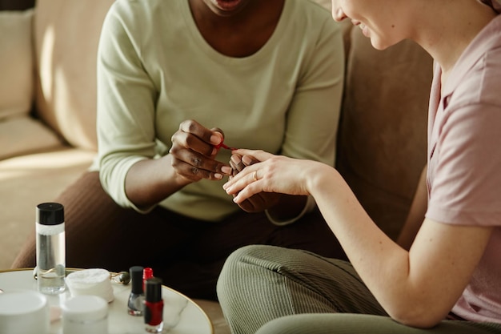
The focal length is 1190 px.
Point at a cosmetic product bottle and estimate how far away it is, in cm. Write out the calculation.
Location: (50, 248)
Opposite edges: (50, 203), (51, 294)
Span in the image = sqrt((51 - 50)^2 + (294 - 203)^2) = 91 px
Physical span ≈ 14.5 cm
Depth = focal length * physical span / span in the image = 1190 * 14.5 / 91 = 189.6 cm
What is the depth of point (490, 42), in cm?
167.1
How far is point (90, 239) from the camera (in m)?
2.29
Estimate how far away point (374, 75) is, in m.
2.43
